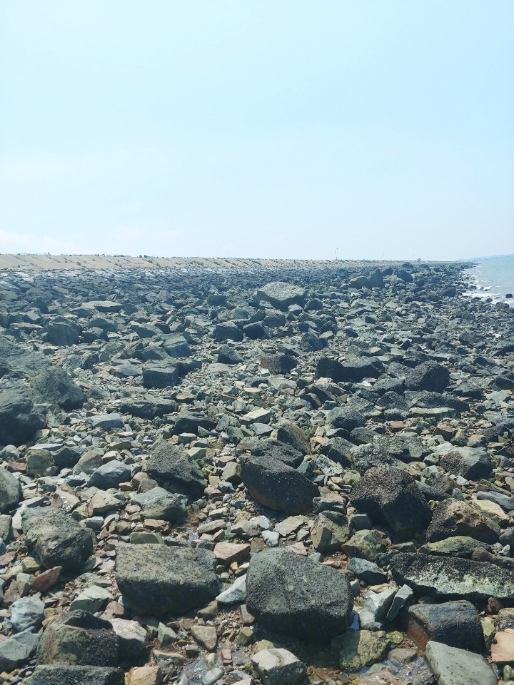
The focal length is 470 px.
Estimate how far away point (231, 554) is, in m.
4.250
